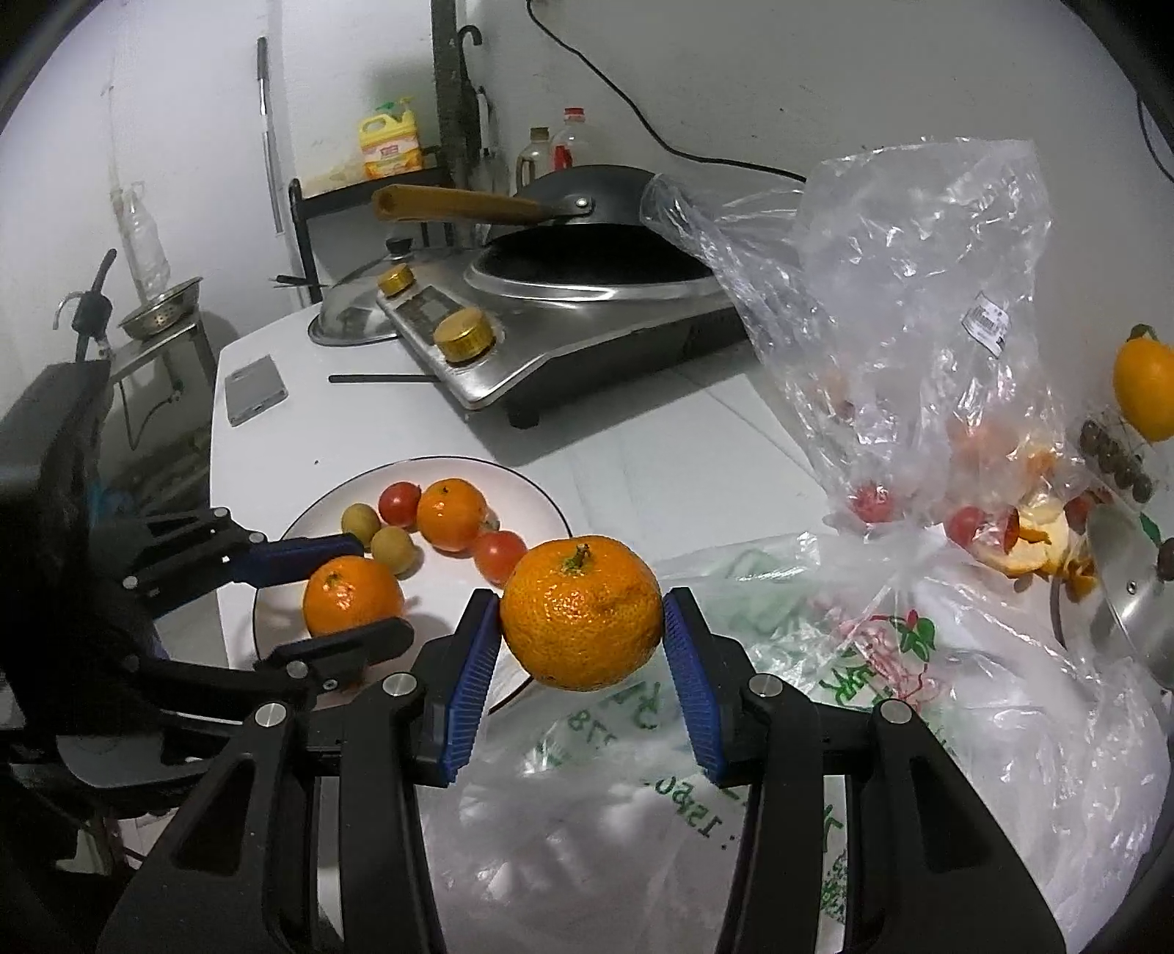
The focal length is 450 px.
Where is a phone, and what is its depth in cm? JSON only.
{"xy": [254, 385], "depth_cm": 43.8}
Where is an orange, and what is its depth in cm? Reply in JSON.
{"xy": [580, 604], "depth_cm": 10.5}
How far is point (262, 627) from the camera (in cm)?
18.3
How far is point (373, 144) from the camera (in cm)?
75.7
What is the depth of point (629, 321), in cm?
30.4
